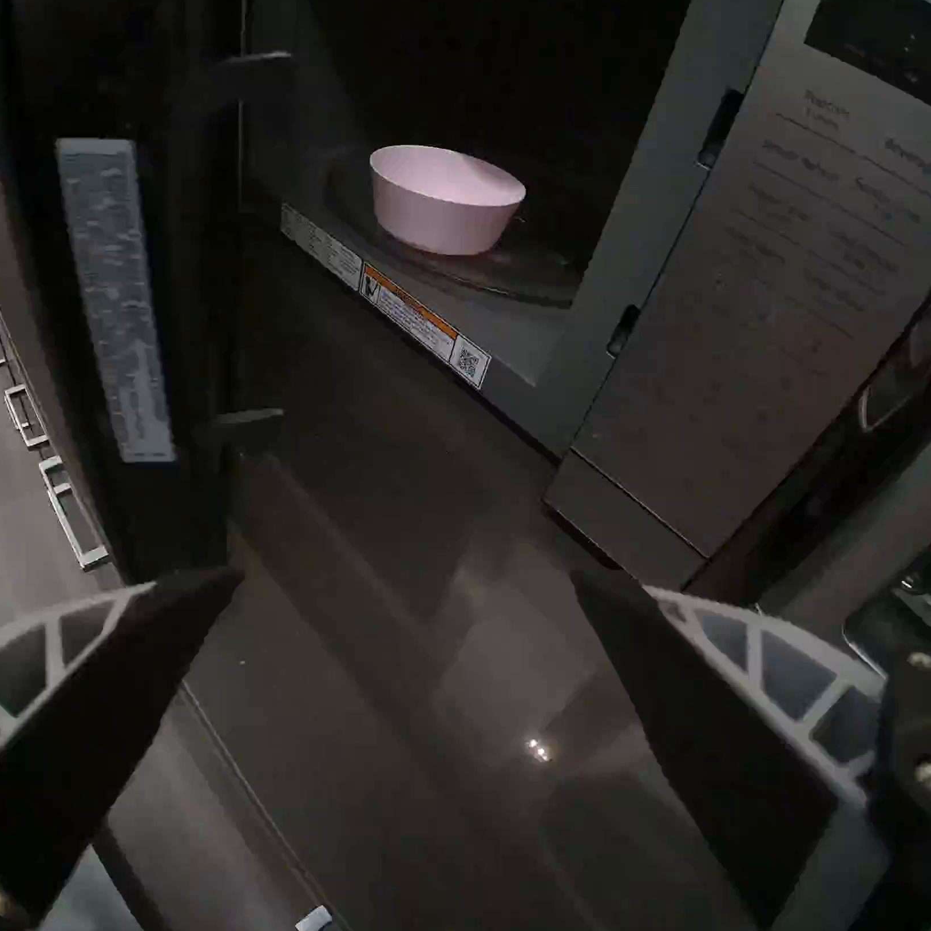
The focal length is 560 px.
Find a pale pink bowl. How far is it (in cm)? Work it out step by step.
Location: (447, 203)
Opposite edges: (372, 180), (508, 222)
Size in pixels = √((508 − 372)² + (222 − 180)²) = 142 px
Real size ≈ 10.1 cm
Depth = focal length × real size / size in pixels = 560 × 10.1 / 142 = 39.8 cm
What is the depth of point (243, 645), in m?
0.242
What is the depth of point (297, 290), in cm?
45.1
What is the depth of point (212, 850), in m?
0.184
